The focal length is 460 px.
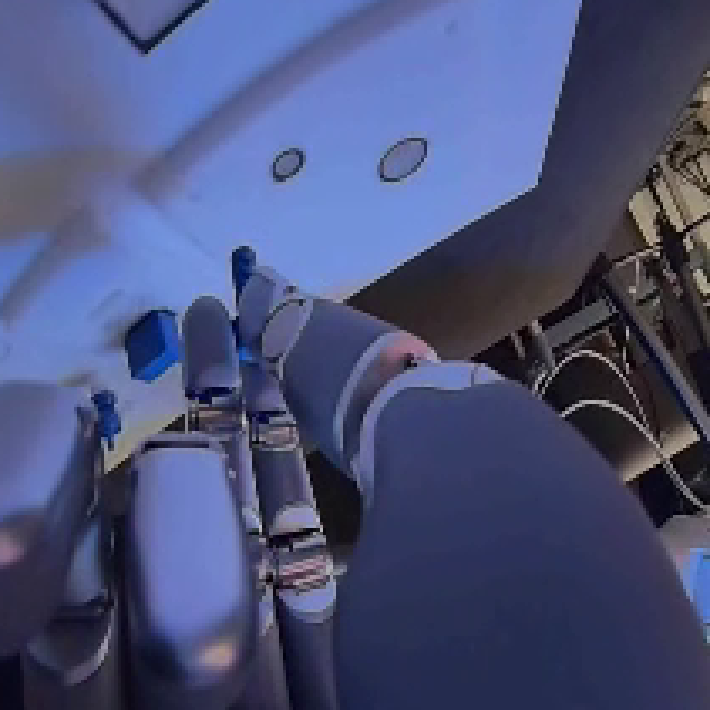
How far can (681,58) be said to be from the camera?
0.203 m

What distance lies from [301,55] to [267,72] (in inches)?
0.40

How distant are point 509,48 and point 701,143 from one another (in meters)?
3.072

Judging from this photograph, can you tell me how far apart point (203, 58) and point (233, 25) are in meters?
0.011

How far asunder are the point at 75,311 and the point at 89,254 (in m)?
0.027

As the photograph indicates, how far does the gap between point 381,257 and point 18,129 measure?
0.611 ft

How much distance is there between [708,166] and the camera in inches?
87.56

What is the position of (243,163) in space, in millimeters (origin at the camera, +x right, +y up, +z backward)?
(-36, 51, -143)

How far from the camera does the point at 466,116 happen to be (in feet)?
0.585

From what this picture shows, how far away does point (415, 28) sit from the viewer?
0.129m

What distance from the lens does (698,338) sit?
0.631 meters

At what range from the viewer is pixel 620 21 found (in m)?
0.164

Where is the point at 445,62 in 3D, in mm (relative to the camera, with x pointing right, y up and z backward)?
(30, 83, -147)

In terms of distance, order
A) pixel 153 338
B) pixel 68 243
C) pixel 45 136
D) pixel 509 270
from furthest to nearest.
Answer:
pixel 509 270, pixel 153 338, pixel 68 243, pixel 45 136

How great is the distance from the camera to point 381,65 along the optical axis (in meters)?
0.135

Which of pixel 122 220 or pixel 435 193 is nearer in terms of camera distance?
pixel 122 220

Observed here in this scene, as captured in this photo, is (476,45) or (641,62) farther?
(641,62)

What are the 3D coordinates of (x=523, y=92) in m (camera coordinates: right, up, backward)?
(0.072, 0.094, -0.182)

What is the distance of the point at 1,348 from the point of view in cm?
14.8

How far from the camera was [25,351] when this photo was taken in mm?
157

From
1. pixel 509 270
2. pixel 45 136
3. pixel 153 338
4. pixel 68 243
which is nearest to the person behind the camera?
pixel 45 136

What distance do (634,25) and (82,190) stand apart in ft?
0.743

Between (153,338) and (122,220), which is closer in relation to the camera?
(122,220)
